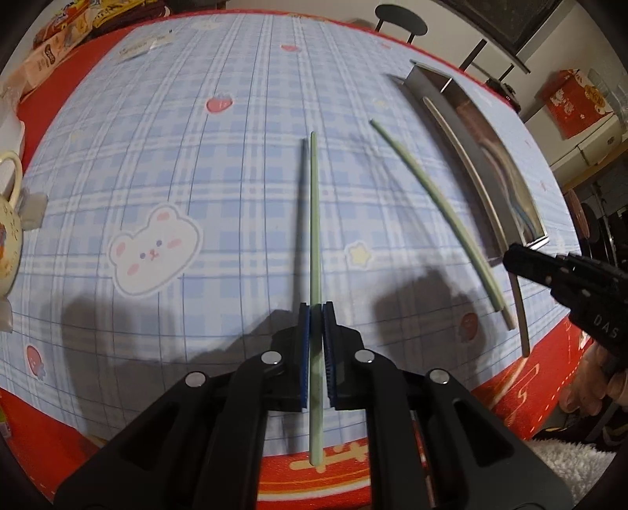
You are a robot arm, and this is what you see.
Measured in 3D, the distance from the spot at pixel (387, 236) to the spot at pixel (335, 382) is 12.4 cm.
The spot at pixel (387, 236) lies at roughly 17.1 cm from the camera.
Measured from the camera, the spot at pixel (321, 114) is 19.8 cm away.
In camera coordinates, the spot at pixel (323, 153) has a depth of 18.1 cm.
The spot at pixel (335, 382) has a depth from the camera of 6.9 cm.
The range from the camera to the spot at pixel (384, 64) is 28.1 cm.
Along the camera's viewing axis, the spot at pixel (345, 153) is 18.8 cm out.
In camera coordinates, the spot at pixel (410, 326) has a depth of 15.3 cm.
